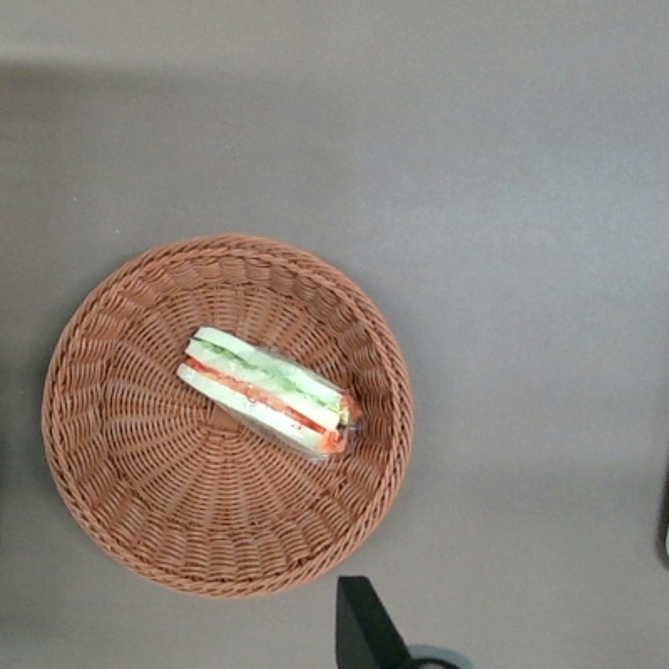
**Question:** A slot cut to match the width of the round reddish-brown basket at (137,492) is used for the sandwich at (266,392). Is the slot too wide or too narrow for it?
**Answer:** too wide

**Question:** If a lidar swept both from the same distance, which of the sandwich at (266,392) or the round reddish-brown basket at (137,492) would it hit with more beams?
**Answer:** the round reddish-brown basket

